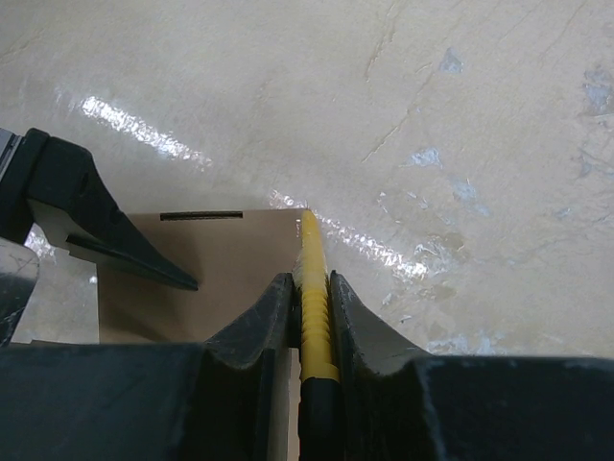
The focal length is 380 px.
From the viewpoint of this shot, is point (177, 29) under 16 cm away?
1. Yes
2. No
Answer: 2.
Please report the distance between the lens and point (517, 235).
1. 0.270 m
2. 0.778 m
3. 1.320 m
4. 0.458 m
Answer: 1.
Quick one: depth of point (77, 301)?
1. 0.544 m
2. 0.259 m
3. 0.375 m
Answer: 2.
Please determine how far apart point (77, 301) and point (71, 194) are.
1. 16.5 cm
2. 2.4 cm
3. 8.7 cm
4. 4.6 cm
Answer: 1.
